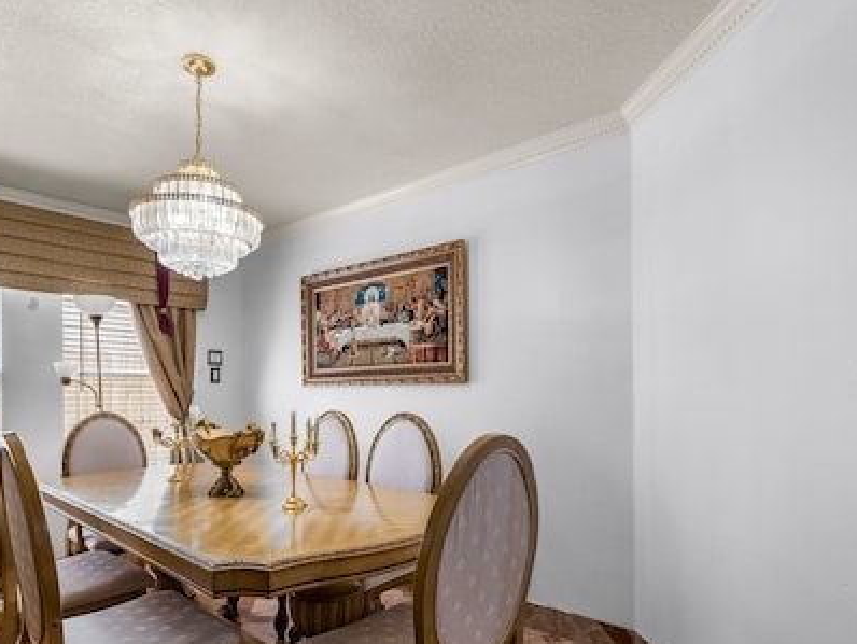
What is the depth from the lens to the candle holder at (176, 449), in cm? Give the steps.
Opposite edges: (172, 425), (189, 480)
Physical span parallel to the image plane ≈ 28.2 cm
Span in the image = √((189 - 172)² + (480 - 425)²) = 58 px
Focal length ≈ 540 px
Distance = focal length × physical span / span in the image = 540 × 28.2 / 58 = 262.6 cm
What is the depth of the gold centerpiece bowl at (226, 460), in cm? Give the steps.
Opposite edges: (228, 429), (228, 498)
Physical span parallel to the image plane ≈ 27.5 cm
Span in the image = 498 - 429 = 69 px
Distance = focal length × physical span / span in the image = 540 × 27.5 / 69 = 215.2 cm
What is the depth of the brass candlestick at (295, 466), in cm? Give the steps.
Opposite edges: (292, 411), (296, 513)
Physical span parallel to the image plane ≈ 36.4 cm
Span in the image = √((296 - 292)² + (513 - 411)²) = 102 px
Distance = focal length × physical span / span in the image = 540 × 36.4 / 102 = 192.7 cm
